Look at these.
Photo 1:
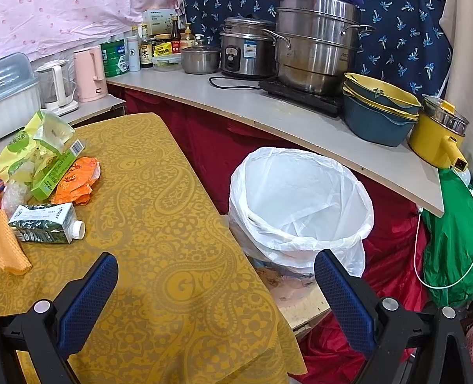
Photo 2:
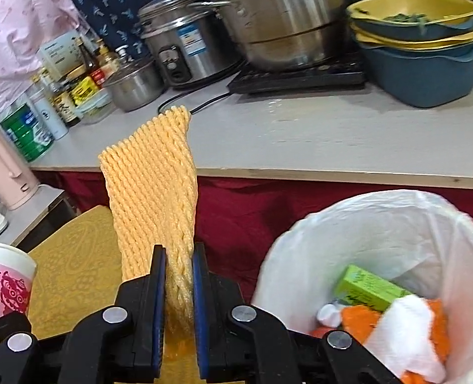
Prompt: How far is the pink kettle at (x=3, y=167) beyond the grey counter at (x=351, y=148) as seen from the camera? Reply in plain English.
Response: About 330 millimeters further away.

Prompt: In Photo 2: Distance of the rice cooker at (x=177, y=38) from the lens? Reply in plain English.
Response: 687 millimeters from the camera.

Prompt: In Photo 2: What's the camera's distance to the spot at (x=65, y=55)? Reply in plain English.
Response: About 1037 millimeters.

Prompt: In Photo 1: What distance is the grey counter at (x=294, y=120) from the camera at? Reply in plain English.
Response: That's 607 millimeters.

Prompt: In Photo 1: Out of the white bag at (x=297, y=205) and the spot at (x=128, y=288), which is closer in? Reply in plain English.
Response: The spot at (x=128, y=288) is closer to the camera.

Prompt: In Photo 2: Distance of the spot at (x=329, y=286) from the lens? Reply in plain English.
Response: I'd estimate 378 millimeters.

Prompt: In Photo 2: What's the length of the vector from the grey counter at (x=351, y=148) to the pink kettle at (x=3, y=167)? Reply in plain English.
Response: 896 millimeters or so.

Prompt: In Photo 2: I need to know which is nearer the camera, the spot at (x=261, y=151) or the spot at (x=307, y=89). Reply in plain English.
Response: The spot at (x=261, y=151), it seems.

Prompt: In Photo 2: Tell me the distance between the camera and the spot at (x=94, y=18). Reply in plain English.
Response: 1058 millimeters, roughly.

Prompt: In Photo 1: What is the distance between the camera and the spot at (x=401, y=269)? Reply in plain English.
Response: The camera is 585 millimeters from the spot at (x=401, y=269).

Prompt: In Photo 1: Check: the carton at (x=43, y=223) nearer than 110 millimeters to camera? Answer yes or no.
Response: no

